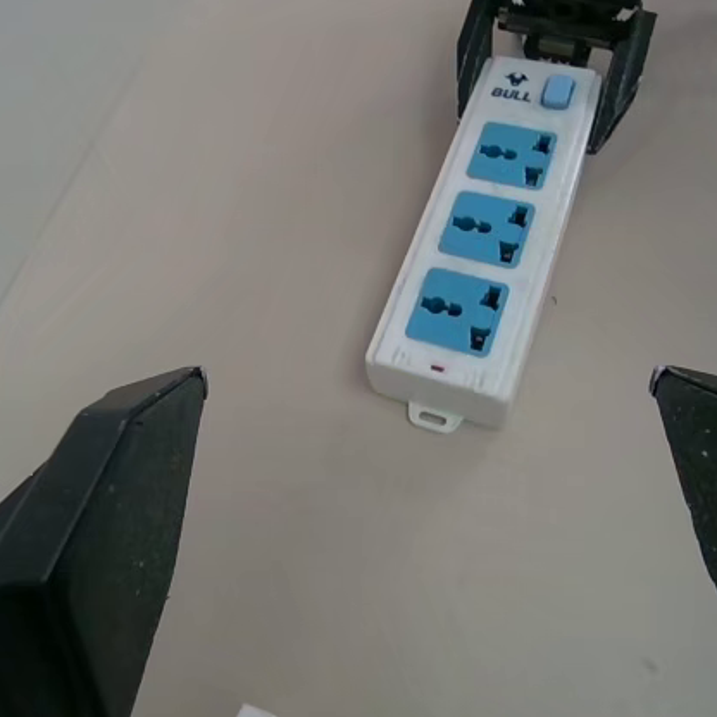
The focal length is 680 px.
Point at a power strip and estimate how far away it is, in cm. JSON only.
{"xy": [450, 347], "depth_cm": 25.2}
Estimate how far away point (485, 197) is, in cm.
28.3
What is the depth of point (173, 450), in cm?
8.9
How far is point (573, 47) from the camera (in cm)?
33.7
